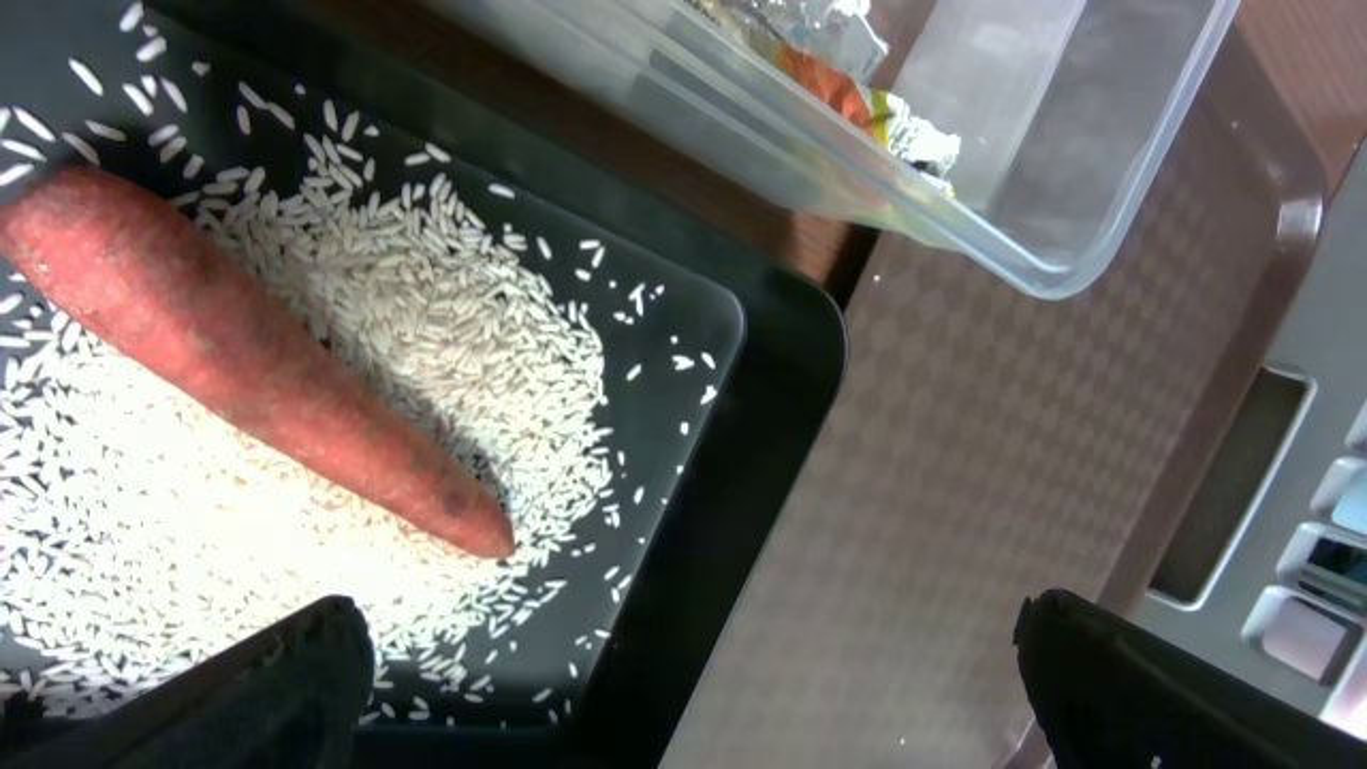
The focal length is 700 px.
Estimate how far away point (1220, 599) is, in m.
0.391
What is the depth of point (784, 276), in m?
0.198
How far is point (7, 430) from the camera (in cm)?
14.8
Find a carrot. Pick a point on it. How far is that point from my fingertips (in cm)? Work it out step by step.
Where the fingertips would meet: pixel (681, 631), depth ≈ 9.5 cm
Carrot: pixel (255, 366), depth ≈ 14.2 cm
Ahead = object depth − fingertip depth = 14.2 − 9.5 = 4.7 cm
Right of the fingertips ≈ -8.9 cm
Down from the fingertips ≈ -3.8 cm
Distance = √(ahead² + right² + down²) = √(4.7² + (-8.9)² + (-3.8)²) = 10.8 cm
